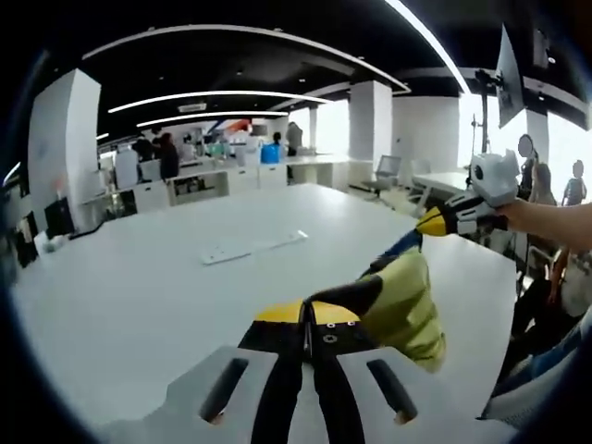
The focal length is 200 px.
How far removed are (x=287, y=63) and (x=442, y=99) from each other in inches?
136.20

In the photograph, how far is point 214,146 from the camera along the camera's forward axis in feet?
16.30

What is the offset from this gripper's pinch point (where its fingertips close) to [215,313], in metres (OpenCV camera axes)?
(-0.153, 0.112, 0.164)

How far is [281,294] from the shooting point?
0.35 metres

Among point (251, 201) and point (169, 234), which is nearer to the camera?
point (169, 234)

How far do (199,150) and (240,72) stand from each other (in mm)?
2802

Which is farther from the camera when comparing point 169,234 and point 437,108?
point 437,108

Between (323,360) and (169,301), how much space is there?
375 millimetres

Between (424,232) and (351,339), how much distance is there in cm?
25.5

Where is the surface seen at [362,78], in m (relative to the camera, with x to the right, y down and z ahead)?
(1.279, -3.150, 3.410)

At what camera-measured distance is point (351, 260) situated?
1.484ft

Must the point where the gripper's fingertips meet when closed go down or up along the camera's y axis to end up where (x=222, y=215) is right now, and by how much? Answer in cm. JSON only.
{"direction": "up", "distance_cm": 6.5}

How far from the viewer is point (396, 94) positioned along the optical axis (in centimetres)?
383.4

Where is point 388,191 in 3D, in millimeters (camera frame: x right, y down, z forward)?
(1423, -489, 3125)

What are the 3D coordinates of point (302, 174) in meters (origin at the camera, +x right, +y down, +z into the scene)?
(-0.029, -0.747, 3.189)

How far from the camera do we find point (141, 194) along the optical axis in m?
1.67

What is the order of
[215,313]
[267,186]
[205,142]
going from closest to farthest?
[215,313] < [267,186] < [205,142]

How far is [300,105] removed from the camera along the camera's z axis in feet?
18.55

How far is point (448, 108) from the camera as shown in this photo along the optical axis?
2936 millimetres

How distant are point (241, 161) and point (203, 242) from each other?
208.4 cm

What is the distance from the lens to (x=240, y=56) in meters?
2.43

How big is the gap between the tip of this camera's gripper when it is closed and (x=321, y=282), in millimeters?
268

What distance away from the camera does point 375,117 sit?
11.489 feet

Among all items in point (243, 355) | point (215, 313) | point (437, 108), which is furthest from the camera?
point (437, 108)

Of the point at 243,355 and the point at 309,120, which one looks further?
the point at 309,120

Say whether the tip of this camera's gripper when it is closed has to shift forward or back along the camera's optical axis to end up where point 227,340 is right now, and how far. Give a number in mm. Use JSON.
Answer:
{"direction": "forward", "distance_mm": 114}

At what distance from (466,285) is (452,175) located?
306.4 cm
